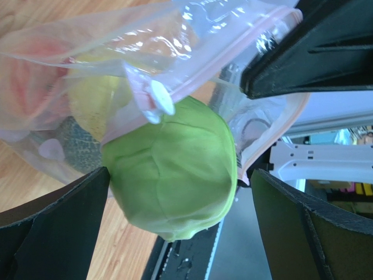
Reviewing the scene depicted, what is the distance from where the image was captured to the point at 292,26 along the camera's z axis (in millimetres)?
125

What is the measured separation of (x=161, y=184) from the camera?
137 millimetres

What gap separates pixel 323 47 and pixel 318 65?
1.0 centimetres

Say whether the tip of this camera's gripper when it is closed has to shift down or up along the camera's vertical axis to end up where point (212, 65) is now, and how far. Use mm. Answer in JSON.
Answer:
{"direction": "up", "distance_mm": 53}

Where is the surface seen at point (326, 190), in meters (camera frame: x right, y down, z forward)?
(2.113, 0.767, 3.822)

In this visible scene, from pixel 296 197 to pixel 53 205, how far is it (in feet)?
0.294

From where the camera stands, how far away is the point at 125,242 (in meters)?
0.396

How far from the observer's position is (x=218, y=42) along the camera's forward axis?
0.114 m

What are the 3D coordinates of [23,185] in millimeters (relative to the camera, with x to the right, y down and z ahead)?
(-199, 56, 301)

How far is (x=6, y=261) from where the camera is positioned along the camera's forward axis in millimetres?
60

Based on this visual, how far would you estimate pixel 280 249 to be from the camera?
0.347 feet

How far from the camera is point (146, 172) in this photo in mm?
138

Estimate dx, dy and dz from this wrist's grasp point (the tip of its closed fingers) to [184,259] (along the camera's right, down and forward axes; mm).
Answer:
(1, 210, 333)

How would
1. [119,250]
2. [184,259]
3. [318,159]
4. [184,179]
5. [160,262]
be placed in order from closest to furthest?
[184,179] < [119,250] < [318,159] < [160,262] < [184,259]

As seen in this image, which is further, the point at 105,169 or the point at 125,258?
the point at 125,258

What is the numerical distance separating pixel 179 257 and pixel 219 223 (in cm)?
13.4

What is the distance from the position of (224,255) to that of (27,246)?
571 mm

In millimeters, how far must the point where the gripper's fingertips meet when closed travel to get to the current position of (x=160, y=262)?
360

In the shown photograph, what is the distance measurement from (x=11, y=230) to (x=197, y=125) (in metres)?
0.097

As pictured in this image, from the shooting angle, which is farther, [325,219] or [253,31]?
[253,31]

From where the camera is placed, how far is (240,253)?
2.040 feet

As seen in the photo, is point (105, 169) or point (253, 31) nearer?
point (253, 31)

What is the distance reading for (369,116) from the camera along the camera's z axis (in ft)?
2.289

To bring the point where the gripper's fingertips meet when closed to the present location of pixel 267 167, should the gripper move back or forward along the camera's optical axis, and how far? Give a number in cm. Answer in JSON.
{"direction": "forward", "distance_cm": 30.4}

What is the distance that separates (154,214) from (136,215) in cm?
1.1

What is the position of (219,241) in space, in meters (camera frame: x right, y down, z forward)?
(0.073, 0.227, 0.564)

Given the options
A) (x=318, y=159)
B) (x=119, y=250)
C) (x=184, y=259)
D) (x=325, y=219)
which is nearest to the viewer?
(x=325, y=219)
